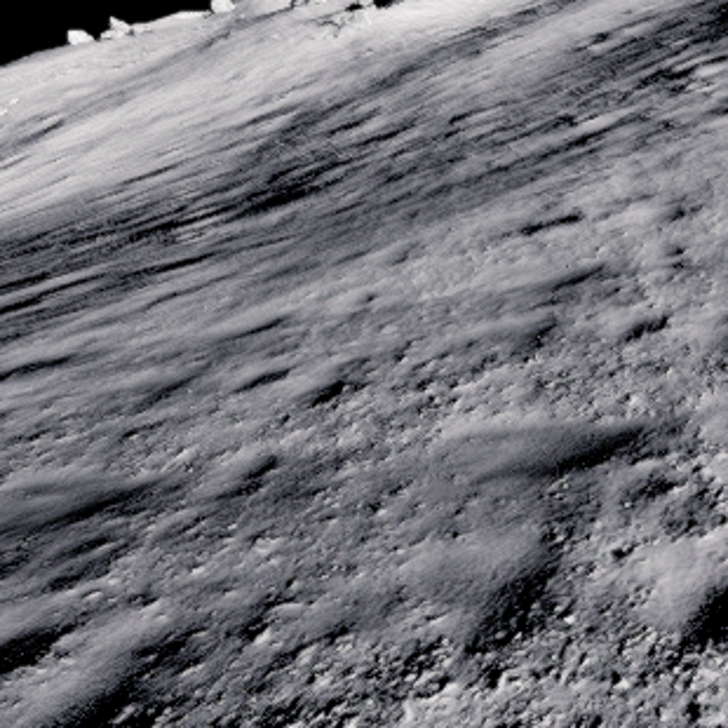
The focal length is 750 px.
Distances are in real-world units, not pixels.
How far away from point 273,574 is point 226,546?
2.11ft

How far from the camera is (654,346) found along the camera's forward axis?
22.7 ft

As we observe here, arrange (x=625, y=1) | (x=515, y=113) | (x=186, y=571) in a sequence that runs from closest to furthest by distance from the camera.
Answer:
(x=186, y=571), (x=515, y=113), (x=625, y=1)

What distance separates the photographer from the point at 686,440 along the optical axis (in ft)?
17.4

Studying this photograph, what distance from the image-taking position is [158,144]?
3261cm

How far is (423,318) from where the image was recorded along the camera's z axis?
9.14 m

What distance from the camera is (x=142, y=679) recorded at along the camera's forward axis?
14.1 ft

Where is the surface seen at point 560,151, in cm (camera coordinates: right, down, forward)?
(408, -440, 1495)

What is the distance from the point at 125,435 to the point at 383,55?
32413mm

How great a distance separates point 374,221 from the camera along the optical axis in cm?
1412

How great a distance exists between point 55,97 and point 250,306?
1614 inches

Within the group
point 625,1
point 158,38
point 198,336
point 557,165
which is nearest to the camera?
point 198,336

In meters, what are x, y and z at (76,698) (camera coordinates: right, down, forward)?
(-1.43, 1.73, 4.30)

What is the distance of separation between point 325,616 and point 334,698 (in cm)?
67

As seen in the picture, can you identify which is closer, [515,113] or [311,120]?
[515,113]

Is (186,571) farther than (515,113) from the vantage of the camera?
No

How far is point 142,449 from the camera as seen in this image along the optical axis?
767 cm

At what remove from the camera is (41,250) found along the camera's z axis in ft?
68.3

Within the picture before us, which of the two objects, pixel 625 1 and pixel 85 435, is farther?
pixel 625 1

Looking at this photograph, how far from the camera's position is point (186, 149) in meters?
30.4

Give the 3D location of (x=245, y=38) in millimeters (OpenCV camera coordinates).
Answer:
(-6382, -18840, 45470)

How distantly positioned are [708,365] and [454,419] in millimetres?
2352

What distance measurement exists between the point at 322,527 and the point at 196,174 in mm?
21615
